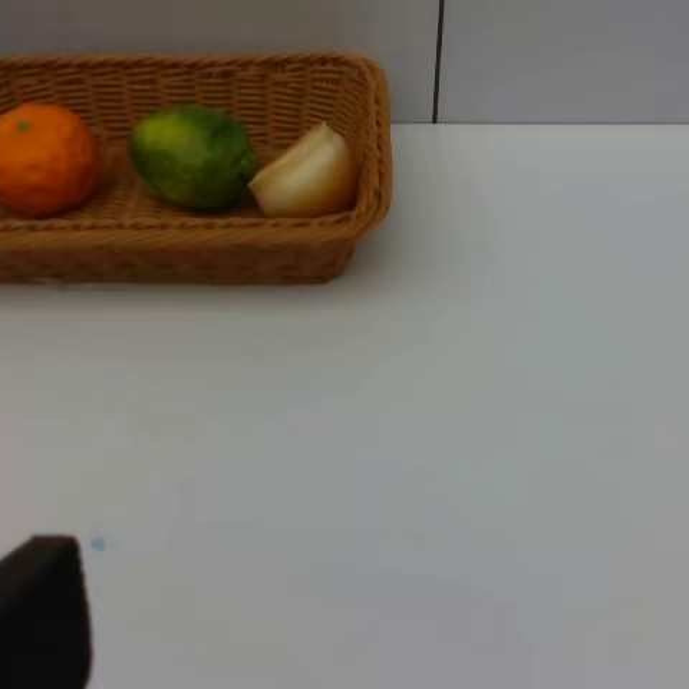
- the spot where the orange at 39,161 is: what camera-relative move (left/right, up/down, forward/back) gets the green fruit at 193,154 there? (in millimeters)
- 93 mm left, then 5 mm down, then 0 mm back.
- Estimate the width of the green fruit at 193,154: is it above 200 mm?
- No.
